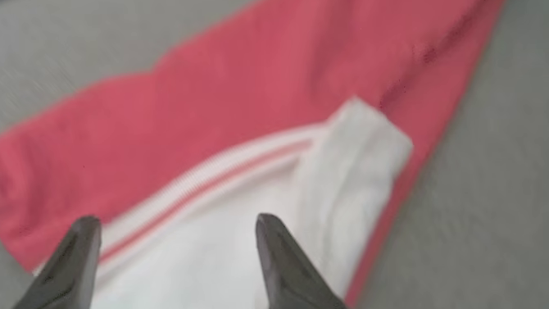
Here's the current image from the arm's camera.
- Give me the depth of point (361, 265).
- Approximately 16.7 centimetres
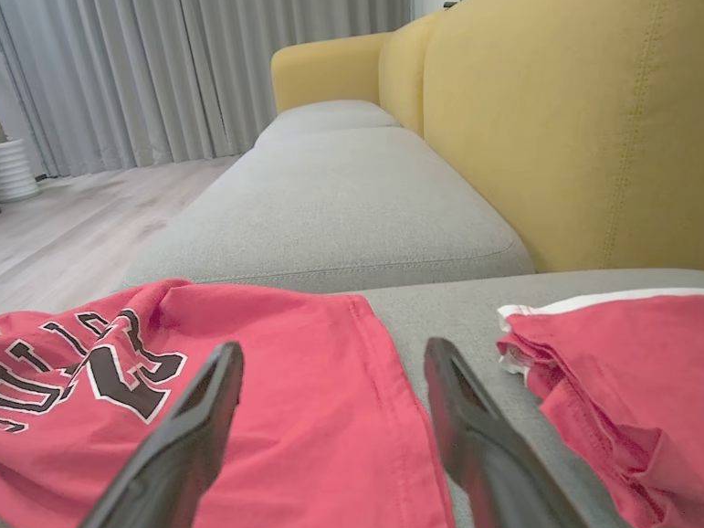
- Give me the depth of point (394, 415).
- Approximately 22.2 centimetres
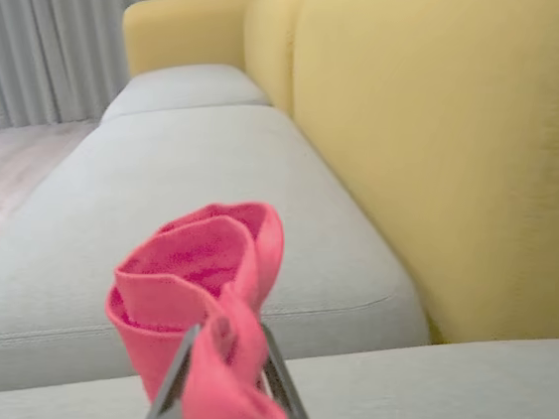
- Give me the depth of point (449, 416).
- Approximately 29.1 centimetres
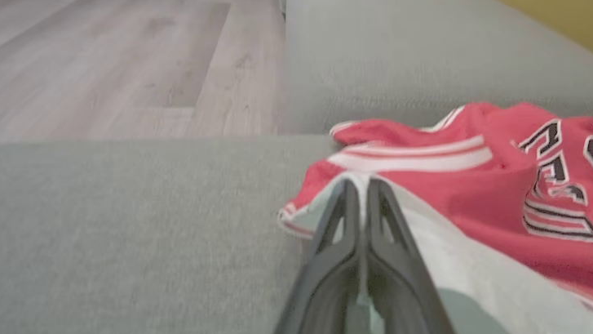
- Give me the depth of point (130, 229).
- Approximately 23.4 centimetres
